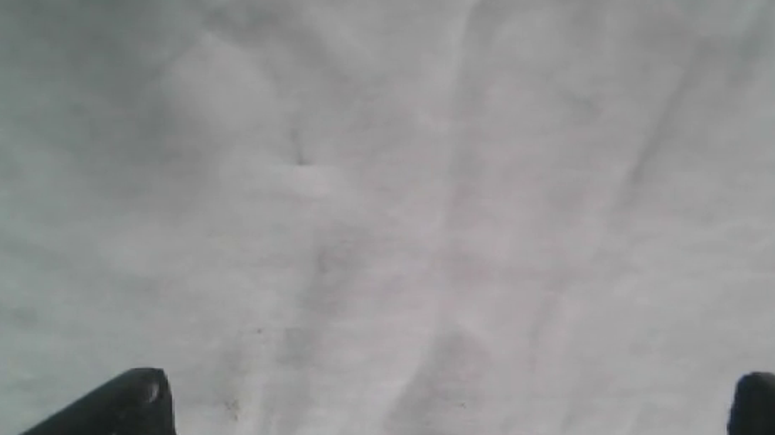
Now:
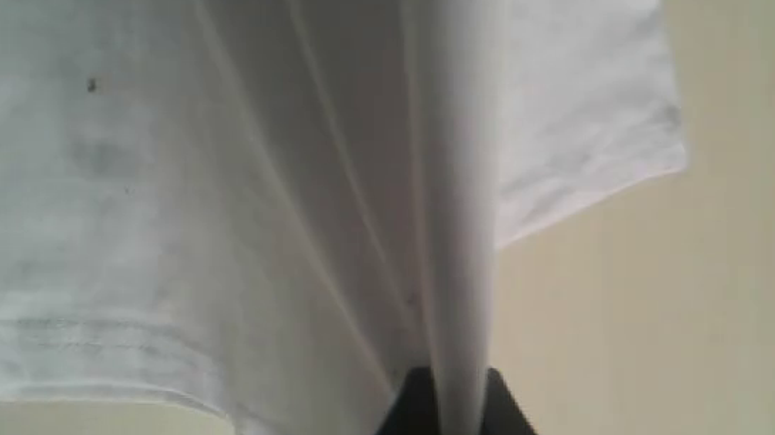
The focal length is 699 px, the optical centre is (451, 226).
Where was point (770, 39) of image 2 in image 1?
out of view
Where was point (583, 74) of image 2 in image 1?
out of view
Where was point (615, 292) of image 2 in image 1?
out of view
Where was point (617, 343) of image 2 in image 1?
out of view
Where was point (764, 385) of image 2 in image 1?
out of view
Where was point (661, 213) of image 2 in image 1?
out of view
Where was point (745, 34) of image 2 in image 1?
out of view
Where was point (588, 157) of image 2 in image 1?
out of view
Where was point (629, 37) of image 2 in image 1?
out of view
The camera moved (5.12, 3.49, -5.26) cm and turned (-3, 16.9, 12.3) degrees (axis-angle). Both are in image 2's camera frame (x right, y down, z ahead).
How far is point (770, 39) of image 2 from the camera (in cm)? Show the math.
Match in image 1: out of view, so can't triangulate
Estimated depth ≈ 28.9 cm
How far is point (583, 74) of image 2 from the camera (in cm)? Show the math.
Match in image 1: out of view, so can't triangulate
Estimated depth ≈ 25.5 cm
